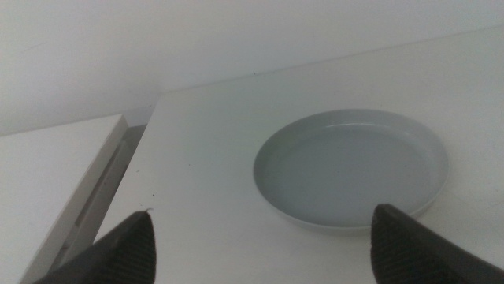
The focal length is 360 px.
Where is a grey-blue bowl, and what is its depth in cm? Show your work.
Position in the image: (352, 169)
Endpoints: (253, 168), (447, 168)
Size in the image = 447 − 253 = 194 px
Physical size ≈ 18.5 cm
Depth = focal length × physical size ÷ size in the image = 360 × 18.5 ÷ 194 = 34.3 cm
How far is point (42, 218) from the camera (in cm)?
41.0
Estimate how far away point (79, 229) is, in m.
0.417
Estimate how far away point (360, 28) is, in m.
0.576
